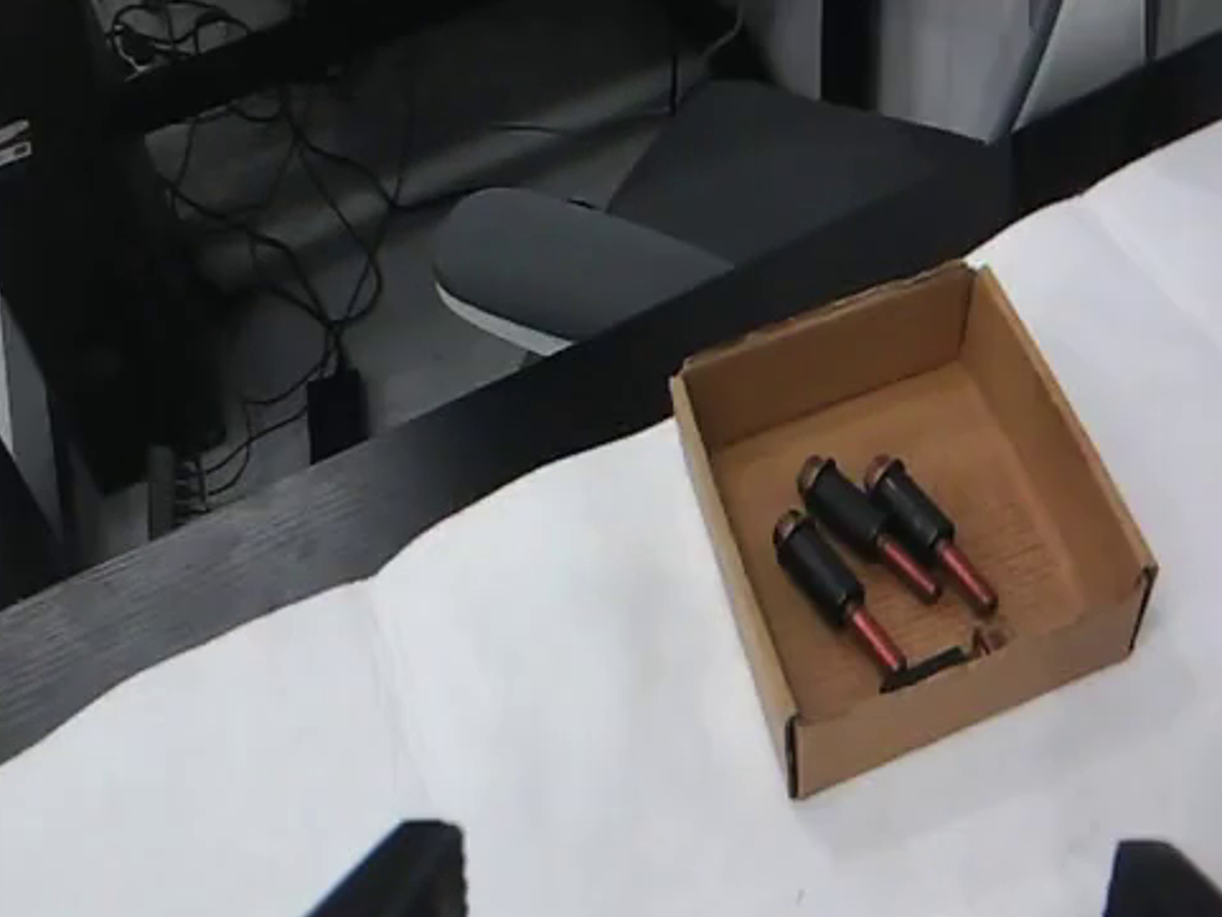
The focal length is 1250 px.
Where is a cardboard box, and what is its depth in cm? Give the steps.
Position in the image: (923, 369)
Edges: (831, 307), (986, 716)
Apparent span = √((986 − 831)² + (716 − 307)²) = 437 px
True span ≈ 17.1 cm
Distance = focal length × true span ÷ apparent span = 1250 × 17.1 ÷ 437 = 48.9 cm
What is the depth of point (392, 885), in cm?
10.1
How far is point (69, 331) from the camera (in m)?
1.241
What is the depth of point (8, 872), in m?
0.442
